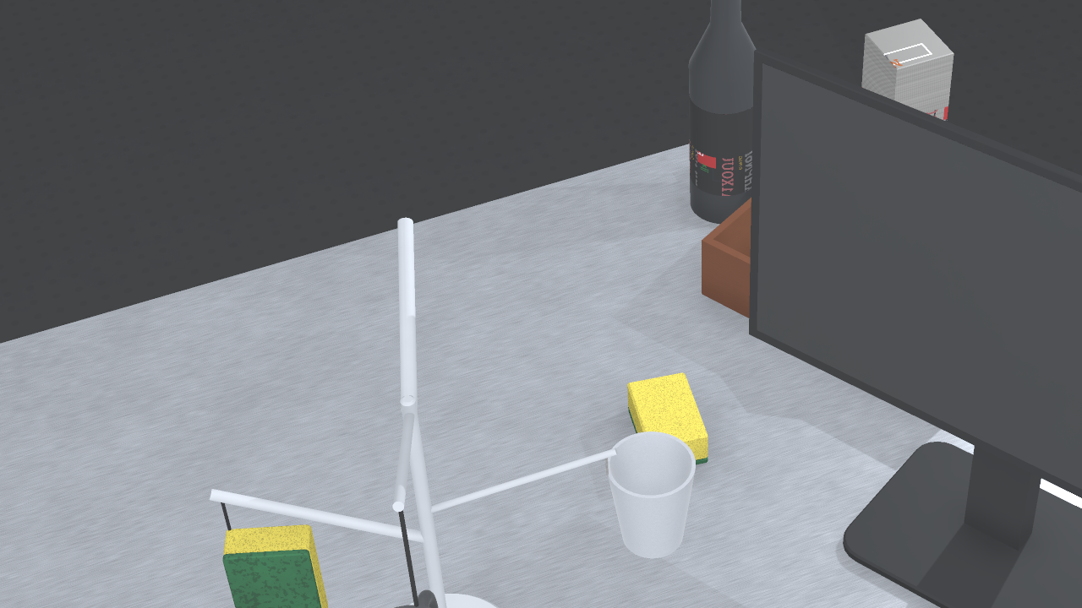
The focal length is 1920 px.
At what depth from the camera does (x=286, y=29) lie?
382.9cm

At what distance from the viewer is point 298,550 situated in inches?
60.49

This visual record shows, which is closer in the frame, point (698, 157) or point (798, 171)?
point (798, 171)

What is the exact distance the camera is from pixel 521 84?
364.7cm

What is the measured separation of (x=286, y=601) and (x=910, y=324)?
1.873 ft

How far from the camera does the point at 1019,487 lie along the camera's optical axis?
5.491 ft

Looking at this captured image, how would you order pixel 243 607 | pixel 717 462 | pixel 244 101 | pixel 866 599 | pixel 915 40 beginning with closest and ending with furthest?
pixel 243 607 < pixel 866 599 < pixel 717 462 < pixel 915 40 < pixel 244 101

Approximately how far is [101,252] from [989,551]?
6.672 feet

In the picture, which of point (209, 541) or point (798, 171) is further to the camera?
point (209, 541)

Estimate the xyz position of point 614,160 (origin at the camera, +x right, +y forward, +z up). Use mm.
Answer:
(133, 3461, 258)

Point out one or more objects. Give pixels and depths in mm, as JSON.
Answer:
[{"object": "sponge", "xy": [669, 411], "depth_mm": 1836}]

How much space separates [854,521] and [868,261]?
0.274 meters

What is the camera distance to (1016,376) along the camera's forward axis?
5.189ft

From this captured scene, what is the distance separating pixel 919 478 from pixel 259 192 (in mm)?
1907

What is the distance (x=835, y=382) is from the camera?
6.248 ft

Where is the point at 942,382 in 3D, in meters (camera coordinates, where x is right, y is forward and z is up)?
(0.343, 1.646, -0.067)

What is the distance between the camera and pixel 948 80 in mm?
2011

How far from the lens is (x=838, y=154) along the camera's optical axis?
157.0 centimetres
